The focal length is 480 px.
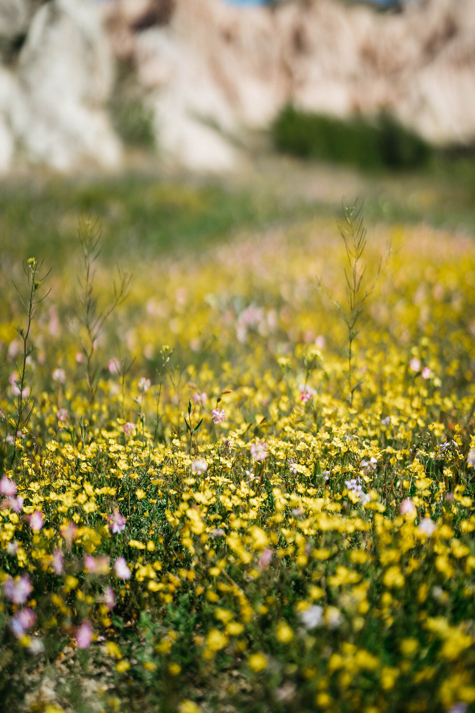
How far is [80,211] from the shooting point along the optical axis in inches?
425

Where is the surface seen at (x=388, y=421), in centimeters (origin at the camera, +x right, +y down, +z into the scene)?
(97, 41, 309)

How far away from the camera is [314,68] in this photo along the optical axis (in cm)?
4133

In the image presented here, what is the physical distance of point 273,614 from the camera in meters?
2.03

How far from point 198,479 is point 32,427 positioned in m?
1.38

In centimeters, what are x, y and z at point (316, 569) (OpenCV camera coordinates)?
(35, 94, 214)

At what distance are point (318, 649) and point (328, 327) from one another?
12.3 ft

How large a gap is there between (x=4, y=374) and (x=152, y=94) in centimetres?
2438

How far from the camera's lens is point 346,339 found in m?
4.74

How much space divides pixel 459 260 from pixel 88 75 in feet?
56.6

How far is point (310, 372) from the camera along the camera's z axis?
3.69 meters

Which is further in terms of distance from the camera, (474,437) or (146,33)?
(146,33)

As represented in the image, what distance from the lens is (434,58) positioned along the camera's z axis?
42589mm

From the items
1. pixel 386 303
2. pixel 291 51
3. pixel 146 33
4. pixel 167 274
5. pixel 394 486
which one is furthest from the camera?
pixel 291 51

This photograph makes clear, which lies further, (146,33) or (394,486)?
(146,33)

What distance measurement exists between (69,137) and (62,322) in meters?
14.3

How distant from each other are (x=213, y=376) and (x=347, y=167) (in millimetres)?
31092

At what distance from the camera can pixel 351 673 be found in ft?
5.55

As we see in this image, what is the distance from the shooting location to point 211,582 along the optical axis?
2.20 metres

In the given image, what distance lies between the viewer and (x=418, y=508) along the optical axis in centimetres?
256

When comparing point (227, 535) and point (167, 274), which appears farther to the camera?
point (167, 274)

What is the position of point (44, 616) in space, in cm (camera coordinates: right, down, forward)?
(-78, 105, 194)

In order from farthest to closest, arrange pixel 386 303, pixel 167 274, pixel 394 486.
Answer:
pixel 167 274, pixel 386 303, pixel 394 486
